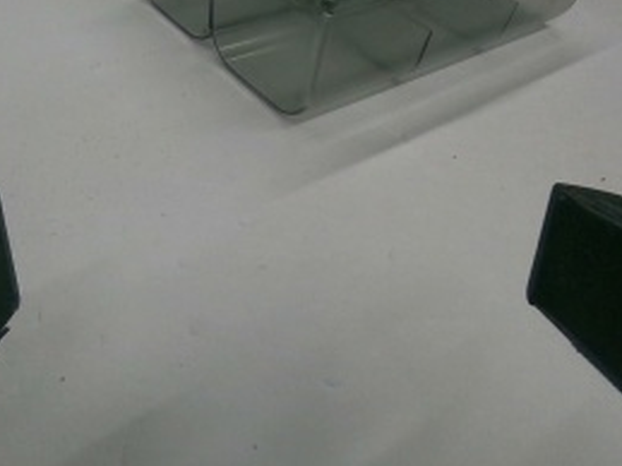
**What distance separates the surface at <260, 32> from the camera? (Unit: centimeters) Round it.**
19

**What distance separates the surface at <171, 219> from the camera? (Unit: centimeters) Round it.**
15

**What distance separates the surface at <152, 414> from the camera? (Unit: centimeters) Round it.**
12

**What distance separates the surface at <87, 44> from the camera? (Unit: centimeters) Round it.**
21

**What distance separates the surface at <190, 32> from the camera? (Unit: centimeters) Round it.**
22

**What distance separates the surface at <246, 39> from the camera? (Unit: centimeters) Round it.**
19

